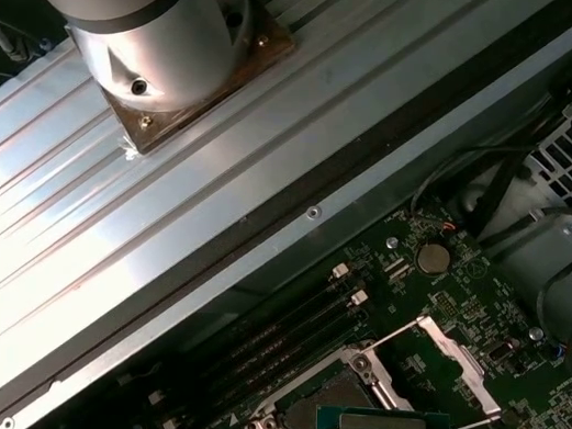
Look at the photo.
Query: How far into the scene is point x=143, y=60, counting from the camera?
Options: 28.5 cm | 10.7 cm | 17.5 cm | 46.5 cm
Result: 28.5 cm
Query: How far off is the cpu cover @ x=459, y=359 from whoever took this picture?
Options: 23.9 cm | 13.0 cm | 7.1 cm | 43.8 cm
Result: 23.9 cm
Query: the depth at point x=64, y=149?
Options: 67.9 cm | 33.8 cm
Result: 33.8 cm
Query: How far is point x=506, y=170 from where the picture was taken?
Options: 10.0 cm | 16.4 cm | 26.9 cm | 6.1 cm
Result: 26.9 cm
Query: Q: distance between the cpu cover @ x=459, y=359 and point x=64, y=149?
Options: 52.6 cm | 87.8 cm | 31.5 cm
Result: 31.5 cm
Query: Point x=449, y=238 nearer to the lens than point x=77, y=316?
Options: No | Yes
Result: Yes
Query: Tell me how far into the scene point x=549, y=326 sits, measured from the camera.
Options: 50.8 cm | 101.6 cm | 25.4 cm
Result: 25.4 cm
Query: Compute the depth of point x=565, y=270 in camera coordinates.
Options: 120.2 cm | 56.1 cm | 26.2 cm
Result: 26.2 cm
